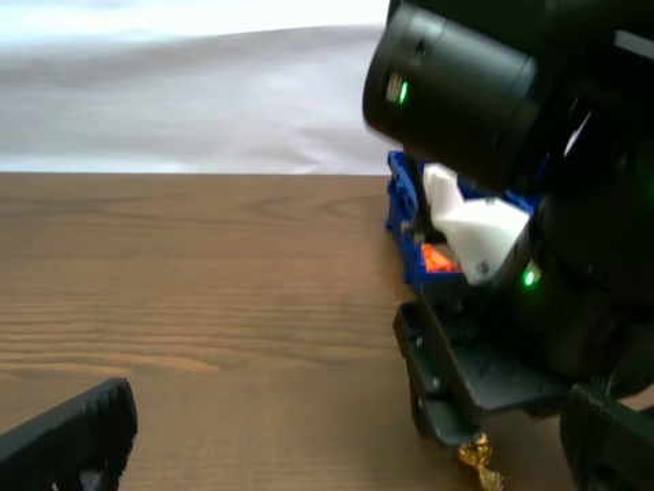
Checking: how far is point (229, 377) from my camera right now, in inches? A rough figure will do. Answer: Around 12 inches.
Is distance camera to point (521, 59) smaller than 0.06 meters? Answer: No.
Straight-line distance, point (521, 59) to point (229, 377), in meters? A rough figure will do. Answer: Around 0.26 meters.
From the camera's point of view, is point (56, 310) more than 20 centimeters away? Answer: Yes.
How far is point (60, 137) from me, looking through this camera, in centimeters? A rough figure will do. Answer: Around 56 centimeters.
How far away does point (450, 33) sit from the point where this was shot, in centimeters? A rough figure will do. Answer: Around 14 centimeters.
